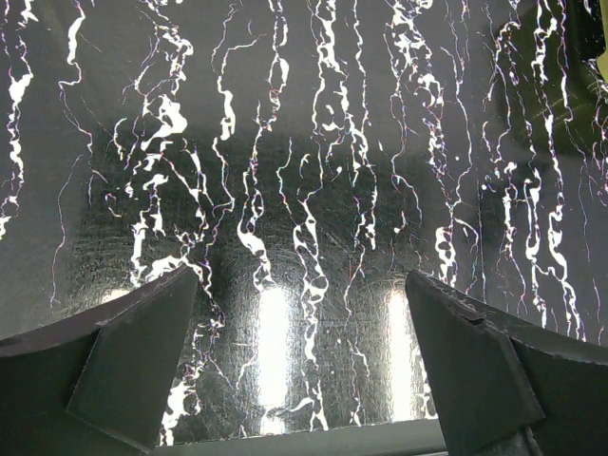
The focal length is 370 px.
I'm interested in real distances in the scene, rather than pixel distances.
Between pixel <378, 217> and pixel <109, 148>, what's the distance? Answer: It's about 10.6 inches.
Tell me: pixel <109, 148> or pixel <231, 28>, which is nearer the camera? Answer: Pixel <109, 148> is nearer the lens.
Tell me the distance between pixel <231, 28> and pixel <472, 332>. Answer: Straight line: 15.5 inches.
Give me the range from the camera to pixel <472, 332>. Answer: The depth is 3.6 inches.
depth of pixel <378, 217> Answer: The camera is 15.6 inches from pixel <378, 217>.
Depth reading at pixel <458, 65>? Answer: It's roughly 18.3 inches from the lens.
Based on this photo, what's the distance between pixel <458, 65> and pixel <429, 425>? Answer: Somewhere around 16.7 inches.
